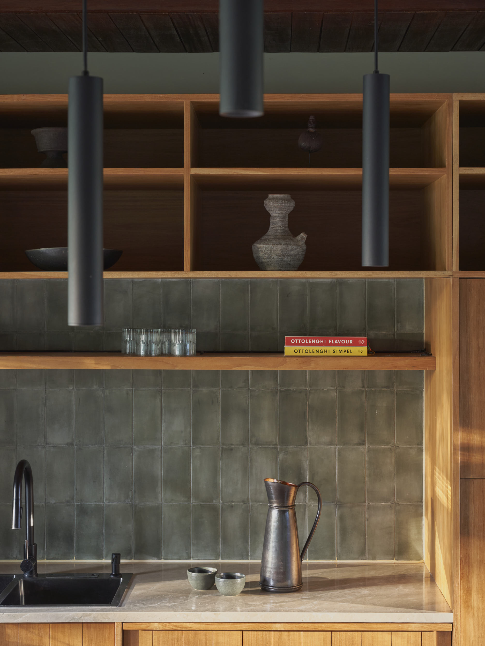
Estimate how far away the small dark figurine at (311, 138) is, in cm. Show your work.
Edges: (313, 115), (309, 166)
Actual size ≈ 18.0 cm
Apparent size = √((313 − 309)² + (166 − 115)²) = 51 px
Focal length ≈ 620 px
Distance from the camera = focal length × actual size ÷ apparent size = 620 × 18.0 ÷ 51 = 218.8 cm
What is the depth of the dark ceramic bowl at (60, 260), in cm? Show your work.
Edges: (25, 254), (122, 254)
Actual size ≈ 33.2 cm
Apparent size = 122 − 25 = 97 px
Distance from the camera = focal length × actual size ÷ apparent size = 620 × 33.2 ÷ 97 = 212.2 cm
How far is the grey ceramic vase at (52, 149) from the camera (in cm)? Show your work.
Edges: (49, 127), (49, 167)
Actual size ≈ 14.1 cm
Apparent size = 167 − 127 = 40 px
Distance from the camera = focal length × actual size ÷ apparent size = 620 × 14.1 ÷ 40 = 218.6 cm
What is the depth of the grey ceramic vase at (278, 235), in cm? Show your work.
Edges: (279, 194), (279, 270)
Actual size ≈ 26.4 cm
Apparent size = 270 − 194 = 76 px
Distance from the camera = focal length × actual size ÷ apparent size = 620 × 26.4 ÷ 76 = 215.4 cm
